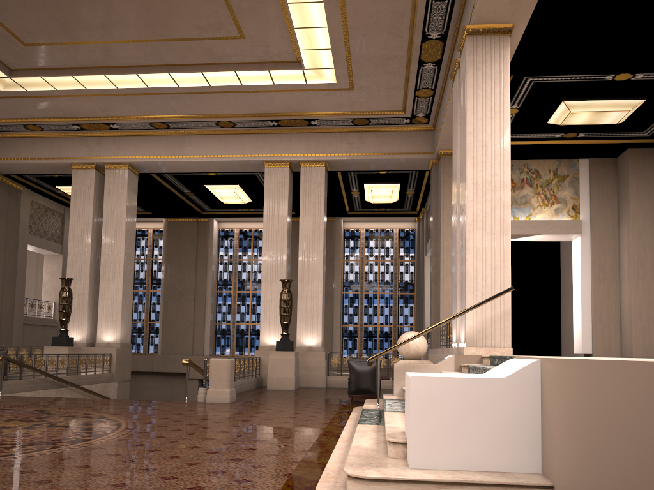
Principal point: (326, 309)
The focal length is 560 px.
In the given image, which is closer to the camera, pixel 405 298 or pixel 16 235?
pixel 16 235

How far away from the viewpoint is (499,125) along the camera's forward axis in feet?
29.8

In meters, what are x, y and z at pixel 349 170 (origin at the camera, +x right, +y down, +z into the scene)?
(0.67, -4.13, 16.65)

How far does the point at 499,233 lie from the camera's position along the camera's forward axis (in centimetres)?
894

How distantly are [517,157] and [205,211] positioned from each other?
491 inches

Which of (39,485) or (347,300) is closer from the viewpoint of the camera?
(39,485)

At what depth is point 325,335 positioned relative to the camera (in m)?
22.3

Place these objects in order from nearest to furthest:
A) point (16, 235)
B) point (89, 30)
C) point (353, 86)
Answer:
point (89, 30)
point (353, 86)
point (16, 235)

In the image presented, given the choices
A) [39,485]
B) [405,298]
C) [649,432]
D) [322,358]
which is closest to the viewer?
[649,432]

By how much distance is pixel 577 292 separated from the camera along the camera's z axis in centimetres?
1529

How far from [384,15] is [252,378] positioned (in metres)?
8.79

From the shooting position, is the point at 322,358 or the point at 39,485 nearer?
the point at 39,485

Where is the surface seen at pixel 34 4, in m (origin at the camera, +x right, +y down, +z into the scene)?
(-5.54, -5.80, 10.67)

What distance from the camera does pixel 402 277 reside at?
2282cm

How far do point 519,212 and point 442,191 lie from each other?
2.31 m

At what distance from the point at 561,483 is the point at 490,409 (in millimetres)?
698

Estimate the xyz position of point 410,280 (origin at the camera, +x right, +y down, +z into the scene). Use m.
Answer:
(3.40, -1.18, 22.78)

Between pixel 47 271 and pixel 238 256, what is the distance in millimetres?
7311

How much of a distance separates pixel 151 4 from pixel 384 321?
48.5ft

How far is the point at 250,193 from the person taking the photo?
784 inches

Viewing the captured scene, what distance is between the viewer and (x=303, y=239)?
15.8 m

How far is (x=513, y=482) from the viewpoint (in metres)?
3.71

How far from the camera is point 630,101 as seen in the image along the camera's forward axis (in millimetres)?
12016
